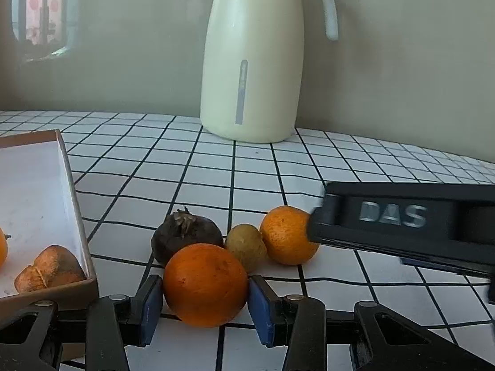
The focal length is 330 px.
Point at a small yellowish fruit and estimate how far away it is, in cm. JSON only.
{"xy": [246, 245], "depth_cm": 19.2}
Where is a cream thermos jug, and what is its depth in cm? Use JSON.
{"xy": [253, 42], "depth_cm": 35.9}
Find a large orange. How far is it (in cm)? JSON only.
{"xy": [204, 284], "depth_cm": 12.8}
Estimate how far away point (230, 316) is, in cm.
13.2
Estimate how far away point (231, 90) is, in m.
0.39
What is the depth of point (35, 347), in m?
0.07
